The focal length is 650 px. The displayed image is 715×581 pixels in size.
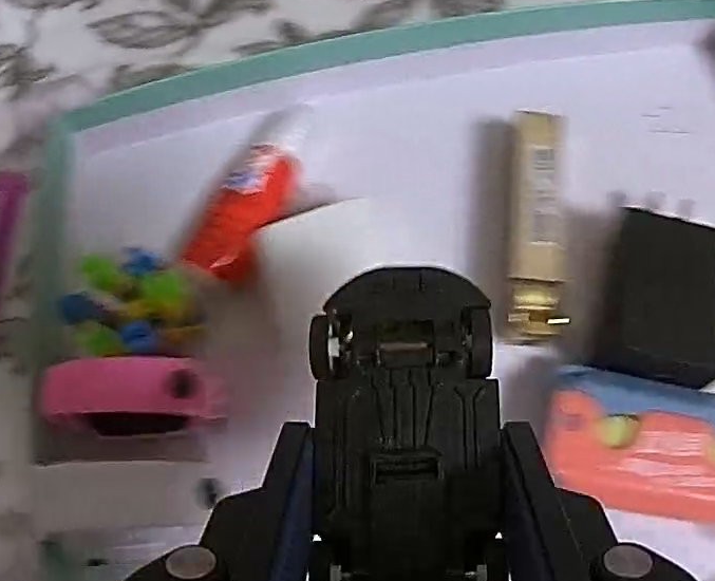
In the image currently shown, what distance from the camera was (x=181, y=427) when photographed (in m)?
0.20

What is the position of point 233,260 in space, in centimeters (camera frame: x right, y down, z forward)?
(-4.1, -1.0, 21.3)

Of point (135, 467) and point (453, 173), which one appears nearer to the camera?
point (135, 467)

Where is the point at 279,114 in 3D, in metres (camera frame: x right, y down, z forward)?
(-0.032, -0.070, 0.251)

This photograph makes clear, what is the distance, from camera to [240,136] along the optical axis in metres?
0.25

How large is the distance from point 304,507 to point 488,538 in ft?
0.10

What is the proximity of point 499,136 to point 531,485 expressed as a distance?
0.552 feet

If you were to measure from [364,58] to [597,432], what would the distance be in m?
0.16

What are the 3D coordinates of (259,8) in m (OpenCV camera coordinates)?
(-0.047, -0.129, 0.276)

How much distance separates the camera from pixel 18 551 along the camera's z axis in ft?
0.68

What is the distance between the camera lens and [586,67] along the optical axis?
0.24 metres

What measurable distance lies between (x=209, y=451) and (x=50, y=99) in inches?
7.12

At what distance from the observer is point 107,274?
0.19 m

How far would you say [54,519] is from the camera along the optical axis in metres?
0.16

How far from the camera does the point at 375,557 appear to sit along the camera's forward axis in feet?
0.34

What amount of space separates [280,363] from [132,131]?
0.12 m

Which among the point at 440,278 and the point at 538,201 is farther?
the point at 538,201

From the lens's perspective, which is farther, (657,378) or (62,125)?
(62,125)

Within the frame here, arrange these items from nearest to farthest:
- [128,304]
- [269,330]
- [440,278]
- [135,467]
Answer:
[440,278] → [135,467] → [128,304] → [269,330]

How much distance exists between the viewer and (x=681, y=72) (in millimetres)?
236

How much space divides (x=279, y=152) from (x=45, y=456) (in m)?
0.13

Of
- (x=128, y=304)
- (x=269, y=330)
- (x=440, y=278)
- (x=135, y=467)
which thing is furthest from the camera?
(x=269, y=330)

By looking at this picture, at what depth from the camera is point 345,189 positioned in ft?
0.77
